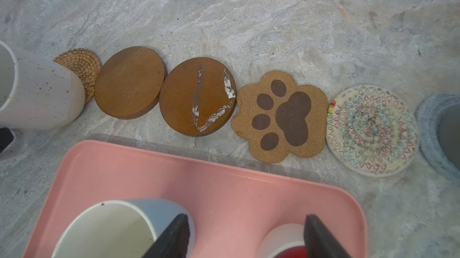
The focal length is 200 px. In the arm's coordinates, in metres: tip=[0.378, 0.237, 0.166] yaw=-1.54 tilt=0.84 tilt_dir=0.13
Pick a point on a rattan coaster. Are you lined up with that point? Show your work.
Rattan coaster: at (78, 60)
Where the gripper would land if lowered straight down: (263, 208)
Gap right in the image: about -0.302 m
Gap up in the image: about 0.206 m
Image right, in the arm's axes = (cos(yaw), sin(yaw)) = (cos(-1.54), sin(-1.54)) = (0.031, -1.000)
Image up, in the arm's axes = (-sin(yaw), cos(yaw)) = (1.000, 0.031)
Move = gap right * image right + gap up * image up = -0.302 * (0.031, -1.000) + 0.206 * (1.000, 0.031) = (0.197, 0.308) m
Target = tip + move = (0.378, 0.237) + (0.197, 0.308) = (0.575, 0.545) m
Distance to move = sqrt(0.197^2 + 0.308^2) = 0.366 m
Lined up (within 0.02 m)? 0.366 >= 0.02, so no
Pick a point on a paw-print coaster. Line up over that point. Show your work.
Paw-print coaster: at (279, 120)
Where the gripper would land if lowered straight down: (263, 208)
Gap right in the image: about 0.024 m
Gap up in the image: about 0.100 m
Image right, in the arm's axes = (cos(yaw), sin(yaw)) = (cos(-1.54), sin(-1.54)) = (0.031, -1.000)
Image up, in the arm's axes = (-sin(yaw), cos(yaw)) = (1.000, 0.031)
Move = gap right * image right + gap up * image up = 0.024 * (0.031, -1.000) + 0.100 * (1.000, 0.031) = (0.101, -0.021) m
Target = tip + move = (0.378, 0.237) + (0.101, -0.021) = (0.479, 0.216) m
Distance to move = sqrt(0.101^2 + (-0.021)^2) = 0.103 m
Lined up already (within 0.02 m)? 0.103 >= 0.02, so no
